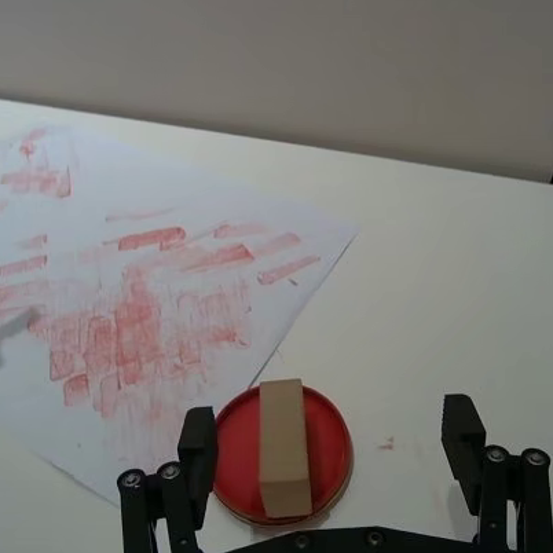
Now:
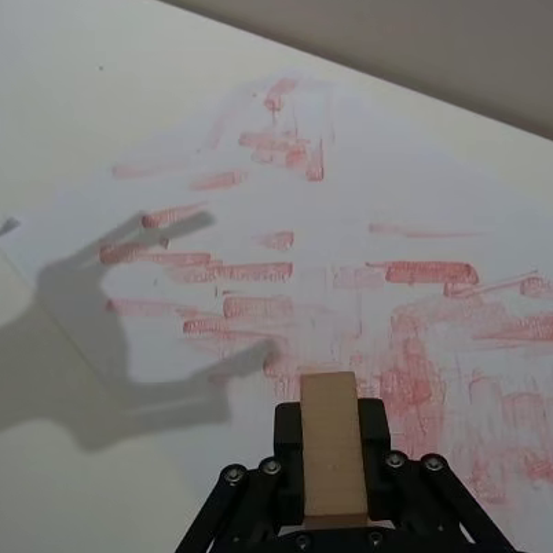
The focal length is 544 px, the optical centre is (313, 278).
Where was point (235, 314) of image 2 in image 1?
[4, 298]
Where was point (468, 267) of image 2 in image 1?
[178, 229]
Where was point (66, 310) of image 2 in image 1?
out of view
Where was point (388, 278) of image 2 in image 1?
[120, 248]
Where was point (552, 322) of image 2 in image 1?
[234, 249]
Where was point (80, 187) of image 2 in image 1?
out of view
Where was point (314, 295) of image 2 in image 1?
[64, 271]
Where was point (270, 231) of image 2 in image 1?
[28, 238]
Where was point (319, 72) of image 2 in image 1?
[64, 120]
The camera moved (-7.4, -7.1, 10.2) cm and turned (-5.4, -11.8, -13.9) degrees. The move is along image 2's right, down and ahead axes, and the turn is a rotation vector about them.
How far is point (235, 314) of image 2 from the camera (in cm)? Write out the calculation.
Match in image 1: (4, 298)
Lens distortion: small
Corrected for the turn = (4, 298) rotated by (5.4, 11.8, 13.9) degrees = (146, 191)
Parallax in y = 191 − 314 = -123 px
Pixels from centre = 191 − 278 = -87 px
Depth = (focal length × move down − pixels from centre × move ahead) / parallax = (544 × (-7.1) − (-87) × 10.2) / (-123) = (-3862.4 − (-887.4)) / (-123) = -2975 / (-123) = 24.2 cm
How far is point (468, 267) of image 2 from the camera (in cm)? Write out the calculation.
Match in image 1: (178, 229)
Lens distortion: small
Corrected for the turn = (178, 229) rotated by (5.4, 11.8, 13.9) degrees = (312, 162)
Parallax in x = 312 − 468 = -156 px
Pixels from centre = 312 − 313 = -1 px
Depth = (focal length × move right − pixels from centre × move ahead) / parallax = (544 × (-7.4) − (-1) × 10.2) / (-156) = (-4025.6 − (-10.2)) / (-156) = -4015.4 / (-156) = 25.7 cm
